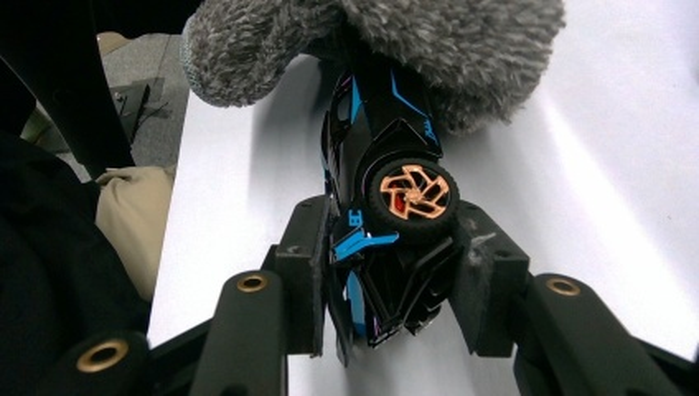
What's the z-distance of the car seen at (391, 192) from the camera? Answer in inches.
about 3.0 inches
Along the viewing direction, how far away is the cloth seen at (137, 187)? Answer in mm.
about 295 millimeters
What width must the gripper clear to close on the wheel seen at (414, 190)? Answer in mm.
about 19 millimeters
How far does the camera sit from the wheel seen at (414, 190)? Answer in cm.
about 7.8 centimeters
